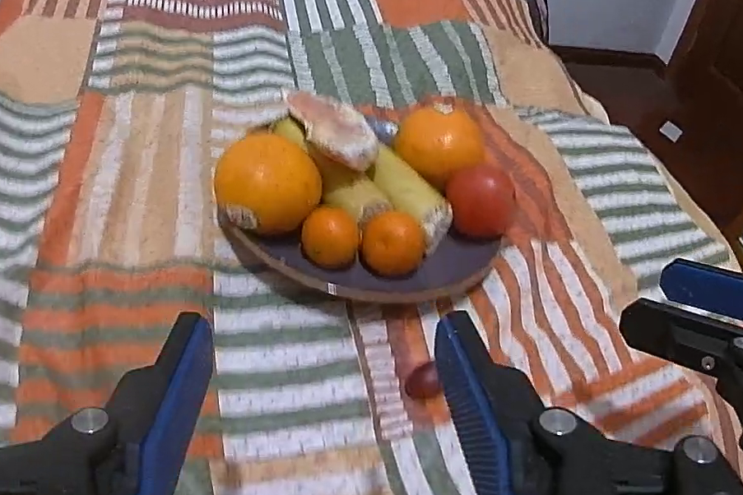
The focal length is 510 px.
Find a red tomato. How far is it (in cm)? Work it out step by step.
Location: (482, 193)
Opposite edges: (473, 166), (492, 238)
Size in pixels = sqrt((492 - 473)**2 + (238 - 166)**2) = 74 px
True size ~ 4.8 cm
Distance from the camera = focal length * true size / size in pixels = 510 * 4.8 / 74 = 33.1 cm
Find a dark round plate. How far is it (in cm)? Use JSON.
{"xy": [459, 263], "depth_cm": 30.8}
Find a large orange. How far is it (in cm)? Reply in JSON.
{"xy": [437, 141], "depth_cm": 34.2}
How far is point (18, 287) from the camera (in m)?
0.248
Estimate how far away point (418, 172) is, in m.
0.345
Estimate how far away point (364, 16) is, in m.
0.533
